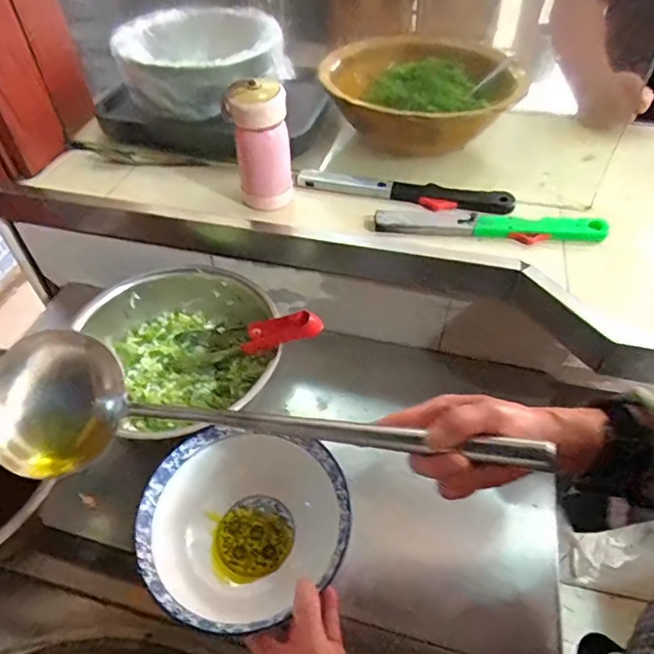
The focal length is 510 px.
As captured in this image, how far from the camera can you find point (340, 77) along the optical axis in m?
0.718

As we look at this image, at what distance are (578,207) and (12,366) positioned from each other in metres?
0.687

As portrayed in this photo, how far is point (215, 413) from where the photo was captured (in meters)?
0.446

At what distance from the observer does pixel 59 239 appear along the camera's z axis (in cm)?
76.5

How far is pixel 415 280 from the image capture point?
2.124 feet

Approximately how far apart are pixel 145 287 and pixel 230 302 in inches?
4.48

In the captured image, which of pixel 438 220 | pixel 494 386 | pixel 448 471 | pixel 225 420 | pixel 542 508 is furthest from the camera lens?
pixel 494 386

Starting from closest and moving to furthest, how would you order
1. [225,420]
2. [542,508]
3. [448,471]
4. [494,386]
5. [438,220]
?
[448,471] → [225,420] → [542,508] → [438,220] → [494,386]

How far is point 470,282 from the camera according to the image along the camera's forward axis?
62.1cm

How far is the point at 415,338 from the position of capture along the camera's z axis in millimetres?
745

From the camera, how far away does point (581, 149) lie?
0.734 m

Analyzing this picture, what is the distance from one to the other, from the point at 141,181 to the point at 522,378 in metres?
0.616

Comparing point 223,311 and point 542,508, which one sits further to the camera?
point 223,311

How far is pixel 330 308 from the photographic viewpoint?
0.736 meters

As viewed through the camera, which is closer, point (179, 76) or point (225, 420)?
point (225, 420)

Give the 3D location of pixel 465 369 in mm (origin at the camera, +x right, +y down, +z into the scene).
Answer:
(205, 63, 750)

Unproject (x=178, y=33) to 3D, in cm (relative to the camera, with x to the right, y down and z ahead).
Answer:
(-23.8, -47.1, 81.5)

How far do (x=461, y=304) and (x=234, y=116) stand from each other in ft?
1.196

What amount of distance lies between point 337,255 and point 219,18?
1.526ft

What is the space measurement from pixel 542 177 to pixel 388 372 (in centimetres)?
35.3

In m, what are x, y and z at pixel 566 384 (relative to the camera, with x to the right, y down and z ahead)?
(0.336, 0.081, 0.713)

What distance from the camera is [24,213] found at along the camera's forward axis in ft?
2.430

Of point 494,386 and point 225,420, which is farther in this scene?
point 494,386
